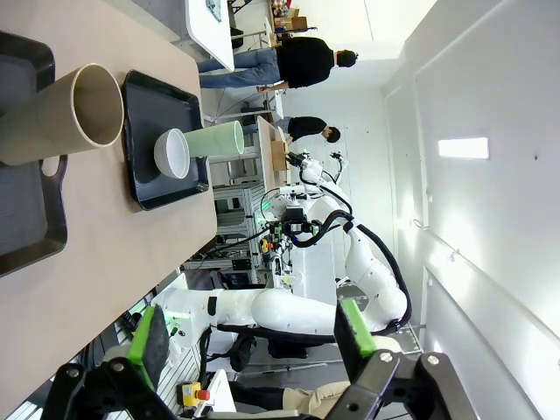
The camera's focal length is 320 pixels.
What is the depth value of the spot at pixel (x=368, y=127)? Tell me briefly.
Approximately 5.57 m.

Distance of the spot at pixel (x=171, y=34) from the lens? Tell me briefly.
The depth is 2.66 m.

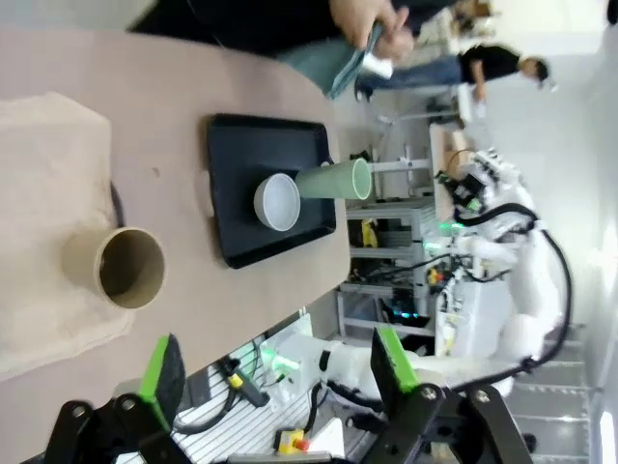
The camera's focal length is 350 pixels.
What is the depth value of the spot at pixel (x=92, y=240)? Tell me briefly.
Approximately 0.34 m.

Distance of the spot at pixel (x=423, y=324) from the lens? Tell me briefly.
The depth is 2.70 m.

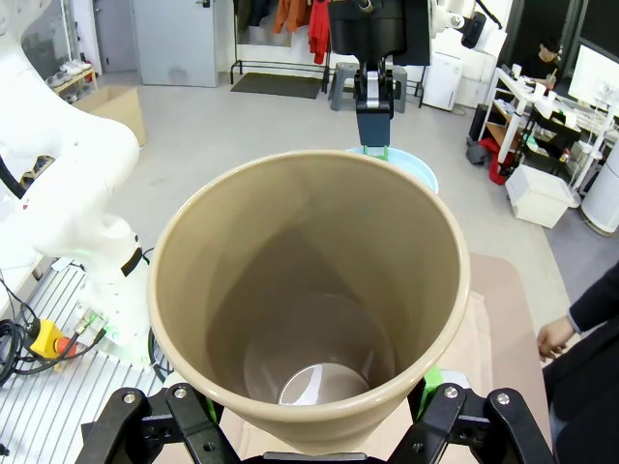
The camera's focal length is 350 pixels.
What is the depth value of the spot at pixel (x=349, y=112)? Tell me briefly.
Approximately 3.11 m.

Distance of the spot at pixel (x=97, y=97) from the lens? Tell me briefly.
The depth is 2.14 m.

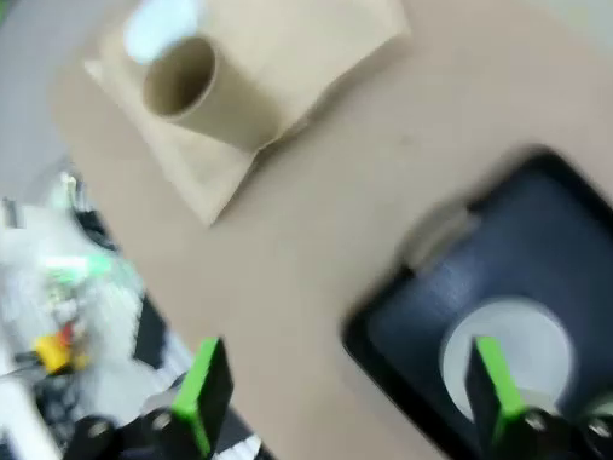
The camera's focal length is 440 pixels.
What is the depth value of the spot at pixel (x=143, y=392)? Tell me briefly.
Approximately 0.71 m.

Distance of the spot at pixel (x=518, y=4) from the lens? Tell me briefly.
The depth is 0.42 m.

